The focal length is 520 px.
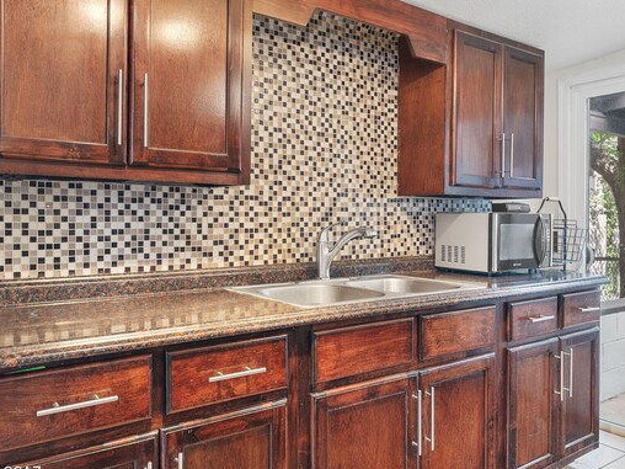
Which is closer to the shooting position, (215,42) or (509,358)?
(215,42)

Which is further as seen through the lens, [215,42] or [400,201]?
[400,201]

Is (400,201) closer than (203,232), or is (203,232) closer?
(203,232)

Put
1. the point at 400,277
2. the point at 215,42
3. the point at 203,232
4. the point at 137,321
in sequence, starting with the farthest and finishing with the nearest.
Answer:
the point at 400,277
the point at 203,232
the point at 215,42
the point at 137,321

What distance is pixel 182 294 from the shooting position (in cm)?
191

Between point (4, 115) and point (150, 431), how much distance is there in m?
0.90

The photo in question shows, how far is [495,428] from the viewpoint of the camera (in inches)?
83.4

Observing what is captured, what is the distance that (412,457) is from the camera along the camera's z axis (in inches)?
72.3

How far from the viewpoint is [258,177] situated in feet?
7.28

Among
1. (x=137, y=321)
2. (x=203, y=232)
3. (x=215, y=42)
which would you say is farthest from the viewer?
(x=203, y=232)

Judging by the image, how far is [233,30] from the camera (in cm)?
176

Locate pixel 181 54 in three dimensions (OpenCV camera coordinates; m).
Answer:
(-0.41, -0.57, 1.66)

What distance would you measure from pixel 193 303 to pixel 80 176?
0.52 meters

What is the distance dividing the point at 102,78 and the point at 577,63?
9.45 ft

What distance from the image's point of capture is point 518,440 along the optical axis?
221cm

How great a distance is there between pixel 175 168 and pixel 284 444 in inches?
36.0

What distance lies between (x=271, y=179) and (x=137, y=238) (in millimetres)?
615

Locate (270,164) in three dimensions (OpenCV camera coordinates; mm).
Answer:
(-182, -302, 2245)

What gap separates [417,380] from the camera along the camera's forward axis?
6.04ft

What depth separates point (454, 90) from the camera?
8.10 feet

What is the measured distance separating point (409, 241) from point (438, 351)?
0.92m

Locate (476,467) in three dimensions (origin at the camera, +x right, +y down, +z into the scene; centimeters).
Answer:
(65, 93, 206)

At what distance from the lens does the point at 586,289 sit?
2.50 metres
